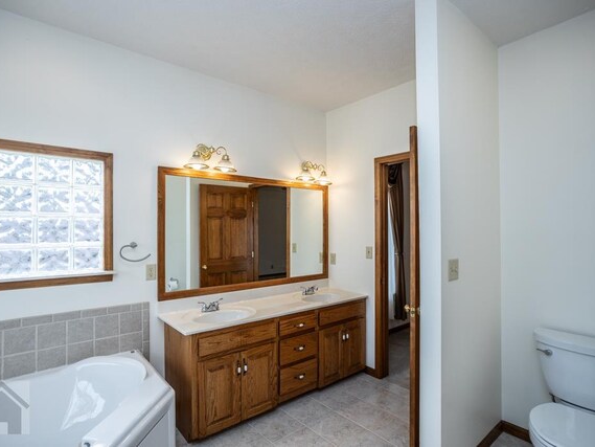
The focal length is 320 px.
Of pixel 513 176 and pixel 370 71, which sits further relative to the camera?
pixel 370 71

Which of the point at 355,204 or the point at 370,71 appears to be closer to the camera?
the point at 370,71

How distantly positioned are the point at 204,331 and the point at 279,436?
2.96 ft

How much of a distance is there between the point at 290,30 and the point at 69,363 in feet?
8.40

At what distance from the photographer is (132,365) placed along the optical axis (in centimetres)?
195

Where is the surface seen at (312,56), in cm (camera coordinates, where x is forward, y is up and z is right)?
(241, 125, 11)

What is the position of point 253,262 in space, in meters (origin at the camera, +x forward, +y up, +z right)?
(2.96, -0.36, -0.41)

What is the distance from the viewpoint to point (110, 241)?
2169 millimetres

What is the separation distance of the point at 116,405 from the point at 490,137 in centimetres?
292

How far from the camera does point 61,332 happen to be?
199cm

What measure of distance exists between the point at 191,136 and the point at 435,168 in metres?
1.87

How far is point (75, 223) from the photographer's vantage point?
6.82ft

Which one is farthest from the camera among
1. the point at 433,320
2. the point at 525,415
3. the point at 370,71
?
the point at 370,71

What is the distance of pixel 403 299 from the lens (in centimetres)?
446

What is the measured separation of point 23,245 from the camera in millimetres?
1908

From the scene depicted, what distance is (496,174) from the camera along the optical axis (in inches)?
89.4

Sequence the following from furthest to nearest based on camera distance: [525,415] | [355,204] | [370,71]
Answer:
[355,204], [370,71], [525,415]

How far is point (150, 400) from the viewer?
159cm

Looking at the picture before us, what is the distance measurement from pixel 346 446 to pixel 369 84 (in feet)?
9.35

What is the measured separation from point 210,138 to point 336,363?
2.30 m

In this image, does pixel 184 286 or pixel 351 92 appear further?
pixel 351 92

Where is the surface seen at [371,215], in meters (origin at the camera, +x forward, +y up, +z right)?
(3.16, 0.08, 0.72)

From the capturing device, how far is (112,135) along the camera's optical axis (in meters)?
2.22
